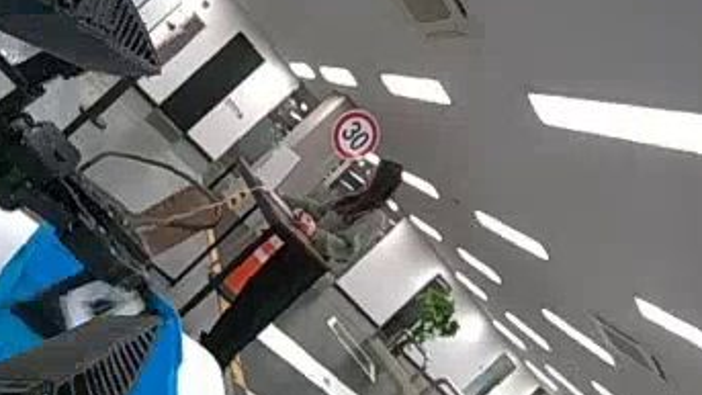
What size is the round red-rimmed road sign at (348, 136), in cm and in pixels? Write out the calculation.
Real size ≈ 45.6 cm
Edge pixels: (332, 145), (376, 123)
Size in pixels = √((376 − 332)² + (145 − 123)²) = 49 px
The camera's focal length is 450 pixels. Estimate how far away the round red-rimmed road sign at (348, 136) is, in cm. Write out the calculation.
Depth = focal length × real size / size in pixels = 450 × 45.6 / 49 = 418.8 cm
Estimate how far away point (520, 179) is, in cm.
405.0
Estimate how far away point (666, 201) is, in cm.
277.5
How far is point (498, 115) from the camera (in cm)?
358.1
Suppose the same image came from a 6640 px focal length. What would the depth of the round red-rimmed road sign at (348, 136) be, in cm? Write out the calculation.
Depth = focal length × real size / size in pixels = 6640 × 45.6 / 49 = 6179.3 cm
